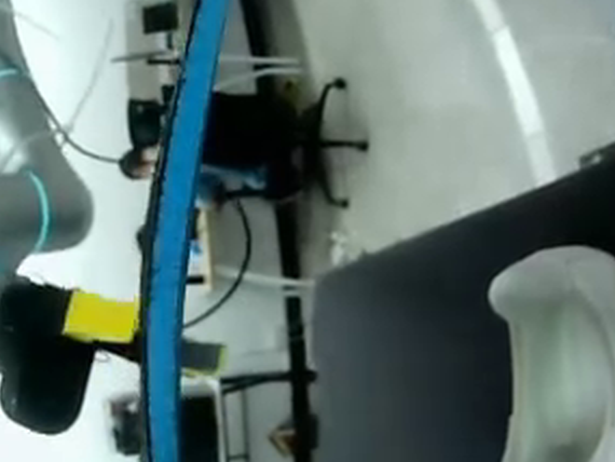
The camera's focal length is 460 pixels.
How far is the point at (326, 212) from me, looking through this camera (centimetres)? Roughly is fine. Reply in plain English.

The estimated depth of the point at (326, 212) from the camera is 272 cm.

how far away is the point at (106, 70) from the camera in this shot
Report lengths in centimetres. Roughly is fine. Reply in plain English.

In camera coordinates, the point at (106, 70) has a depth of 311 cm.

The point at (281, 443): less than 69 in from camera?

No

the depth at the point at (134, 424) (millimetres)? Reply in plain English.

Along the camera's viewing axis, the point at (134, 424) is 2339 mm out.

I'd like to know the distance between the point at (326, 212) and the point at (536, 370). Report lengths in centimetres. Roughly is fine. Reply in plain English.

The vector from the point at (326, 212) to the point at (536, 370) has a length of 248 cm.

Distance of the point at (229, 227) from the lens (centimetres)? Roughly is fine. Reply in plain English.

The point at (229, 227) sits 311 cm from the camera.

